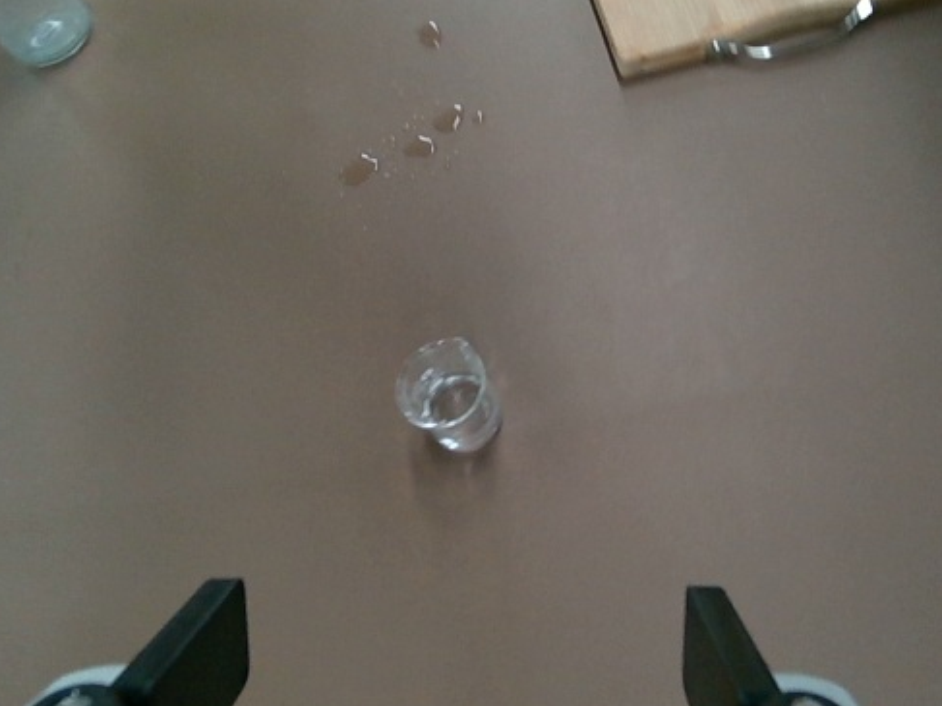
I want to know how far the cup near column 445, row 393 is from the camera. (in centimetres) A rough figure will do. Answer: Around 45 centimetres.
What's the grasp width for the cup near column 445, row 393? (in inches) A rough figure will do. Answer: The cup near column 445, row 393: about 2 inches.
